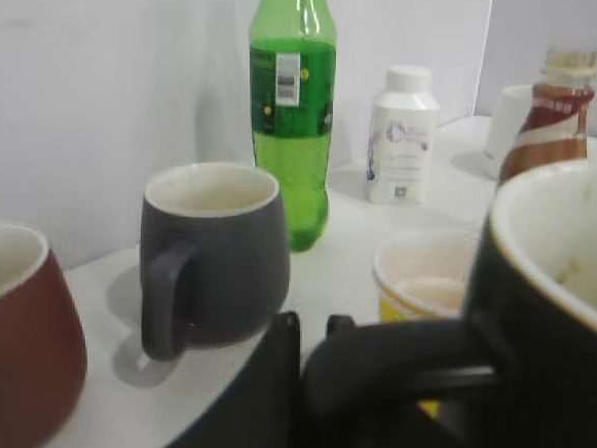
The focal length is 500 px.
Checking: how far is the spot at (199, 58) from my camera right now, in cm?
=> The camera is 39.8 cm from the spot at (199, 58).
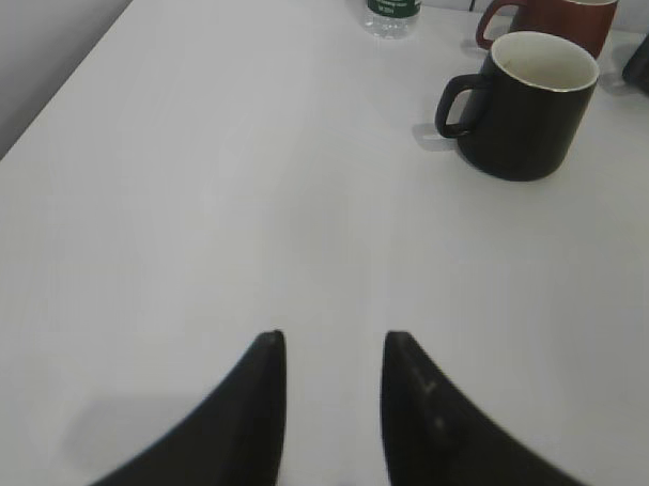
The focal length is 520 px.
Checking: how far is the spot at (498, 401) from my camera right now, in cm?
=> The camera is 30.5 cm from the spot at (498, 401).
